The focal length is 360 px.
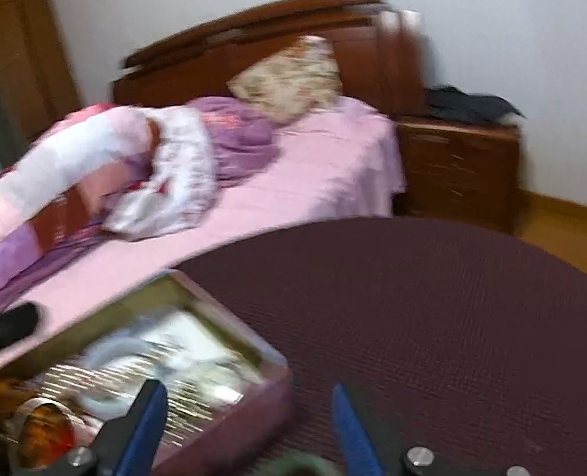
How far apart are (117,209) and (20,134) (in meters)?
2.214

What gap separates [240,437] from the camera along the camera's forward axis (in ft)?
0.584

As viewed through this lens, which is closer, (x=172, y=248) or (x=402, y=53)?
(x=172, y=248)

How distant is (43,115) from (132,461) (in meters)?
3.110

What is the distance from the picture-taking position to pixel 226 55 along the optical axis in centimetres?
168.9

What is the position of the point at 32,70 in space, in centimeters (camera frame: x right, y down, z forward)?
(-198.3, -148.0, 206.7)

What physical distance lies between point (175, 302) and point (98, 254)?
0.585 m

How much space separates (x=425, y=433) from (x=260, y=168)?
94.8 centimetres

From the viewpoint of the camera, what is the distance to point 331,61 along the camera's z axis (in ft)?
4.717

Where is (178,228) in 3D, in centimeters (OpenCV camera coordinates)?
(-26.1, -2.7, 78.9)

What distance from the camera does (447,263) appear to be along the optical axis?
303mm

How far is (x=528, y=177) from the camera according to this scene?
59.08 inches

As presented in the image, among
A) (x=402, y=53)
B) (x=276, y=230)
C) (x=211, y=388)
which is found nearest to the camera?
(x=211, y=388)

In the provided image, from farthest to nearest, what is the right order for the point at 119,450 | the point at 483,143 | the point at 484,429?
the point at 483,143
the point at 484,429
the point at 119,450

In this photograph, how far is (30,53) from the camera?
2.013 meters

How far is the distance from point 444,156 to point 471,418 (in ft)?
4.321

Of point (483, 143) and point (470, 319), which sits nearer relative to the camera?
point (470, 319)

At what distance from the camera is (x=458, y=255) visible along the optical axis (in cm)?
31.0

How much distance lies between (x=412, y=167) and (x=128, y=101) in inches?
72.41

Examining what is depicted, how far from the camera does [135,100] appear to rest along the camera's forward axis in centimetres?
208.5

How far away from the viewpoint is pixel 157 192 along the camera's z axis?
808 millimetres

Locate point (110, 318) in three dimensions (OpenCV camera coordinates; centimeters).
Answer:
(-15.3, 6.4, 26.4)

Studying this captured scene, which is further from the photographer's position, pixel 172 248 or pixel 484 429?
pixel 172 248
